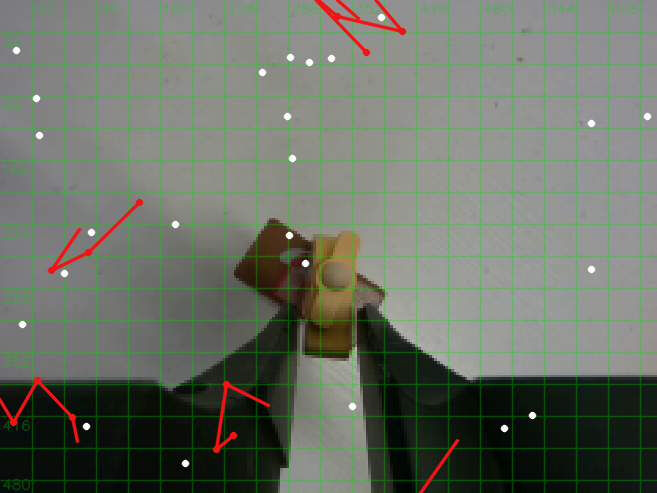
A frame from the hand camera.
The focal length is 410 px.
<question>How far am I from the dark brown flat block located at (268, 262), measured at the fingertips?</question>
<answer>approx 1.4 inches</answer>
